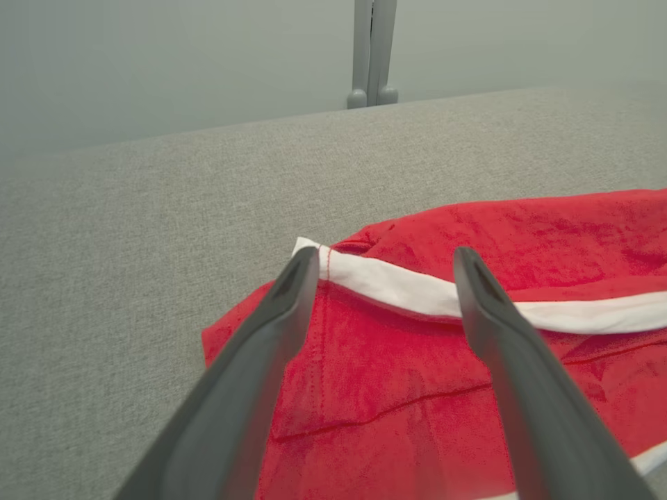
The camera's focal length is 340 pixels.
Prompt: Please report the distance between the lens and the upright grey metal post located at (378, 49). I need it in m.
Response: ~0.587 m

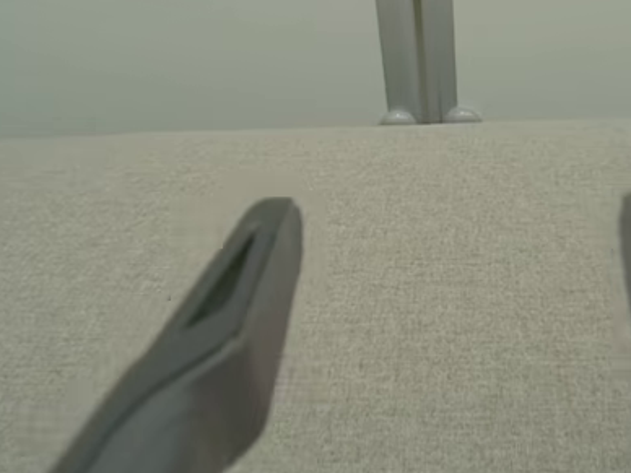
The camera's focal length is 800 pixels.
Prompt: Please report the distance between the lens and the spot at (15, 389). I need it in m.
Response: ~0.346 m

